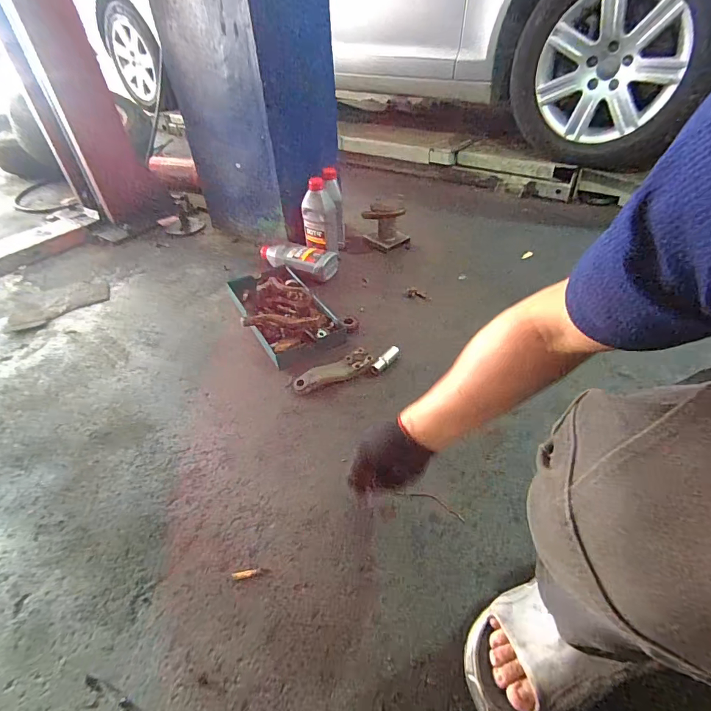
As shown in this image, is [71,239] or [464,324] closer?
[464,324]

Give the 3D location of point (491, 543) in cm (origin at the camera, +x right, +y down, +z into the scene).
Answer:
(20.9, 28.7, 61.3)

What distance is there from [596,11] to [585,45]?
0.290 ft

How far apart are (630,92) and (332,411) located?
1.478 metres

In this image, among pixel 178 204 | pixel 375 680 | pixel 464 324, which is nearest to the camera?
pixel 375 680

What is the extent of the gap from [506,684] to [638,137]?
5.570 ft

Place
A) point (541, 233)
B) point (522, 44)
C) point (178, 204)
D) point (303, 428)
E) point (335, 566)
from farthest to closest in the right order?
point (178, 204)
point (522, 44)
point (541, 233)
point (303, 428)
point (335, 566)

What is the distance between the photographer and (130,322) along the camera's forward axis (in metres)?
1.109

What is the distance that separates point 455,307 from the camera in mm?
1077

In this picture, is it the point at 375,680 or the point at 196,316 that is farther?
the point at 196,316

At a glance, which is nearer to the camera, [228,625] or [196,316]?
[228,625]

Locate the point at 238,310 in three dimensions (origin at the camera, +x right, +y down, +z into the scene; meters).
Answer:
(-0.321, -0.123, 1.101)

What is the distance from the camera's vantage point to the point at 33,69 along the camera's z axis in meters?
1.379

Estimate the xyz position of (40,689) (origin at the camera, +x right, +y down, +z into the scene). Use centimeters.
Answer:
(-40.2, 42.6, 51.1)

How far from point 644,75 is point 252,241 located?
1398 mm

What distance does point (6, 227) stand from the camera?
1.753m

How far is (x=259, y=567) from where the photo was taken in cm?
60.4

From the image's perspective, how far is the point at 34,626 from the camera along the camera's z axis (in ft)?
1.862

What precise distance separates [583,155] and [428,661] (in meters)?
1.693

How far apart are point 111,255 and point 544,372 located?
60.86 inches

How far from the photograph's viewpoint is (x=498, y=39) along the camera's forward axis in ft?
4.860

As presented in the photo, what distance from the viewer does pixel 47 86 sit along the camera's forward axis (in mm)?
1415

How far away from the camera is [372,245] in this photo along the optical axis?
133.4cm
